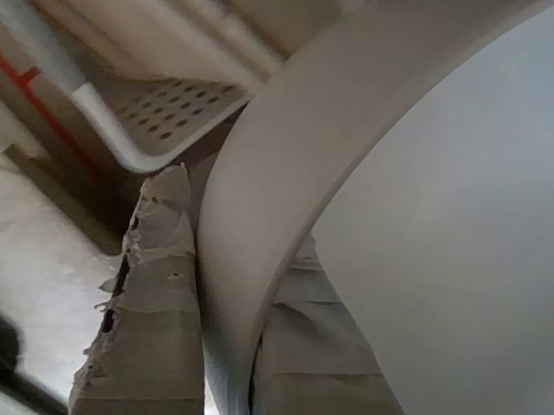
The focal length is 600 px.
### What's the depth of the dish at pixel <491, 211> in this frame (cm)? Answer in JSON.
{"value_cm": 14.3}

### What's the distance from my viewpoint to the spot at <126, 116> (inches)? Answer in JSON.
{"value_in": 18.7}

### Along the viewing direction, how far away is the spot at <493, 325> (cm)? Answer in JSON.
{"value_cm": 14.7}

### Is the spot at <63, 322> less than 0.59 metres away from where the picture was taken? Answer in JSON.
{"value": false}

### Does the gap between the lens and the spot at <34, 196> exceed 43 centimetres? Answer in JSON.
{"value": true}

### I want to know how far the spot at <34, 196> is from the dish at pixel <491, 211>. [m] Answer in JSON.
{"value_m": 0.610}

